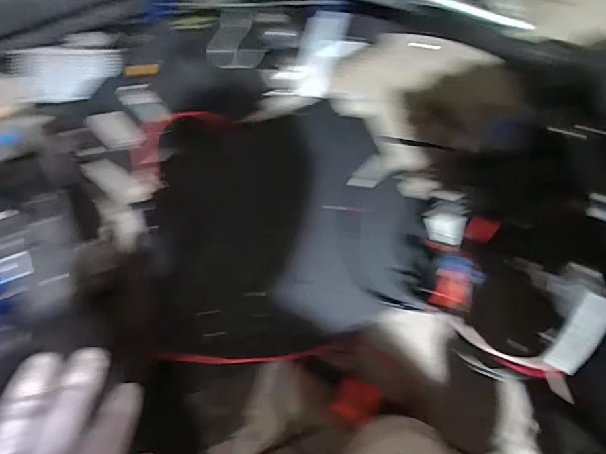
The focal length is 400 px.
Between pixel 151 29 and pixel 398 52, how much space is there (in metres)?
0.390

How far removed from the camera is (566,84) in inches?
14.15

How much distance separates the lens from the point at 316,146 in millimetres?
541

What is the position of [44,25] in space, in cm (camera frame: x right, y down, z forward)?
(-39.0, -30.3, 60.2)

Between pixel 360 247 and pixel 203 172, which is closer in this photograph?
pixel 360 247

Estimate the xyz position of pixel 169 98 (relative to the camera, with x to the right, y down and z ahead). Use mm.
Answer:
(-197, -190, 593)

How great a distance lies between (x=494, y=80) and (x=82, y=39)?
62.8 cm

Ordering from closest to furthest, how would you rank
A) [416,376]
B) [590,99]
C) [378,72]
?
[590,99] → [416,376] → [378,72]

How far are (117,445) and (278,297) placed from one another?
11.81 inches

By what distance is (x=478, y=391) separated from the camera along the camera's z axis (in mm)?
543

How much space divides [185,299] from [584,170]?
0.453m

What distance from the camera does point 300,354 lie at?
1.718 ft

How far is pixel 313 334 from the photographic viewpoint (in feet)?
1.708

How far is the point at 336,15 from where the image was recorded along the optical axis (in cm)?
57.7

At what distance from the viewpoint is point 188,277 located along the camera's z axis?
521 millimetres

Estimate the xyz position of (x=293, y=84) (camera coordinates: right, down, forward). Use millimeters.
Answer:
(-14, -212, 594)

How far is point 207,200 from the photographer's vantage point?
0.541 meters

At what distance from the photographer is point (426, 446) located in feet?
1.616

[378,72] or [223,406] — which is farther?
[378,72]

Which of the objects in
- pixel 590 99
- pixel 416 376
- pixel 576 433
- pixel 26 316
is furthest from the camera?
pixel 416 376

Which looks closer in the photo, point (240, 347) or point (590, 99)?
point (590, 99)

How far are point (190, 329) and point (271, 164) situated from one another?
244mm

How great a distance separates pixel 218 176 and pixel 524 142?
37.0cm
